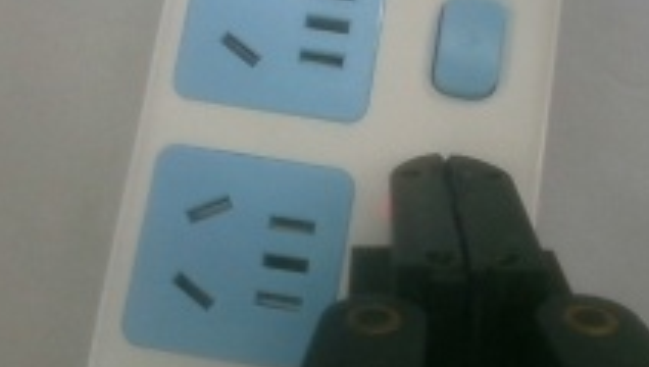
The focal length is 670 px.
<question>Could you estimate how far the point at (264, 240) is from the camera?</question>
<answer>11.3 centimetres.</answer>
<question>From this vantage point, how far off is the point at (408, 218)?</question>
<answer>8.3 centimetres.</answer>
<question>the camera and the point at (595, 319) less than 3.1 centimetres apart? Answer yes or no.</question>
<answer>No.</answer>
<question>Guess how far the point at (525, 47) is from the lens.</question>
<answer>11.4 centimetres.</answer>
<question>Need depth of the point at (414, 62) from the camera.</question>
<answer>11.5 centimetres.</answer>
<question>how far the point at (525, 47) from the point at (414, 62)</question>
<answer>2.0 centimetres.</answer>
